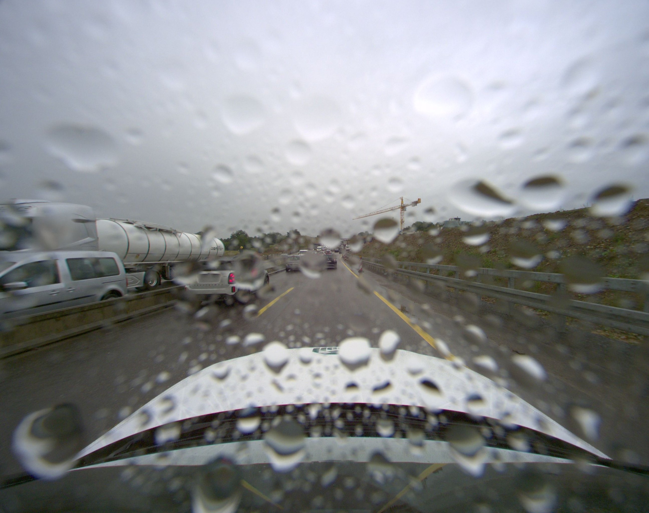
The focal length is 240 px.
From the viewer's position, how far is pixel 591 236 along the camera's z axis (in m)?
11.5

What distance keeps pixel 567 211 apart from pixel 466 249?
6.56m

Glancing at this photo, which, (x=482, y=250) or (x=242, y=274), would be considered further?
(x=482, y=250)

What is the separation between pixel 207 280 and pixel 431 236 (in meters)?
31.3

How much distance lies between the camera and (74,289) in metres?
5.70

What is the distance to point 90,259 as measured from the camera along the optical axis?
643 centimetres

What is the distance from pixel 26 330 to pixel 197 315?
9.91 feet

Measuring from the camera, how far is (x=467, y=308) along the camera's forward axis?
270 inches

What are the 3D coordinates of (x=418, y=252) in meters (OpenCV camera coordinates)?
(10.52, -0.34, 28.64)

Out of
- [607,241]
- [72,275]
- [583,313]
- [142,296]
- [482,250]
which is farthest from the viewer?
[482,250]

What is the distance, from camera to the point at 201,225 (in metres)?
6.84

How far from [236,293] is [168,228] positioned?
9920mm

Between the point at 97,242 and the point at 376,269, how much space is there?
2078 cm

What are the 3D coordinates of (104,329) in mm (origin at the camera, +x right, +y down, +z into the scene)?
(-5096, 1650, 5496)

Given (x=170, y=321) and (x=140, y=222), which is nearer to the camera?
(x=170, y=321)

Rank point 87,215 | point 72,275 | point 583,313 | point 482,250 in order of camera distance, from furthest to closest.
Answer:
point 482,250
point 87,215
point 72,275
point 583,313

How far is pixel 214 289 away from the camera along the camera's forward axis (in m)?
6.78

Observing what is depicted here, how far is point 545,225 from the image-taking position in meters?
15.2

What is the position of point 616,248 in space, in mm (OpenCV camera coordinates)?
(11688, -275, 9875)

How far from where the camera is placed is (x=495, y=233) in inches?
758

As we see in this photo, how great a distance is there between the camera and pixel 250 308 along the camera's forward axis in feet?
23.1

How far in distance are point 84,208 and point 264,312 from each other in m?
8.35
